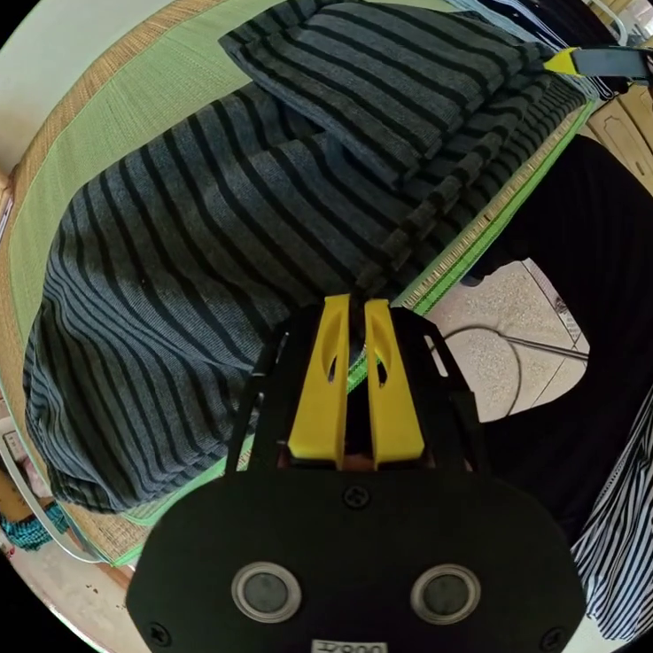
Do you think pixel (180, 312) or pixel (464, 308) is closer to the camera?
pixel (180, 312)
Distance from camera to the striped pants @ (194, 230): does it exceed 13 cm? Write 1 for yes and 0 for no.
1
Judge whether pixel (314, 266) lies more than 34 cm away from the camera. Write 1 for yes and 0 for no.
0
